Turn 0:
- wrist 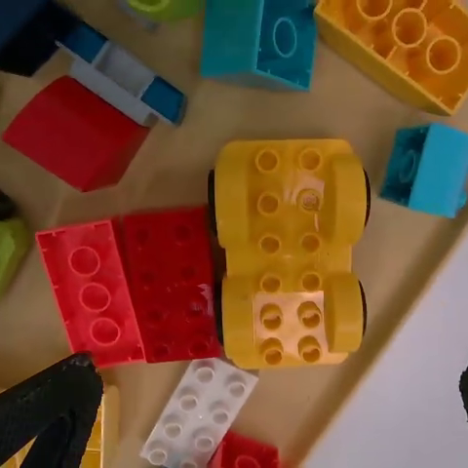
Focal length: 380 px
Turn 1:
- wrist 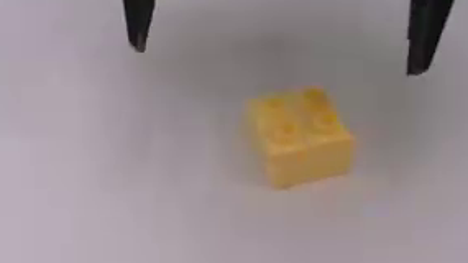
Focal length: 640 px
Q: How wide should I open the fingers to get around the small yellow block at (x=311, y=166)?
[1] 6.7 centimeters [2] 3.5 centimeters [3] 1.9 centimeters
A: [2] 3.5 centimeters
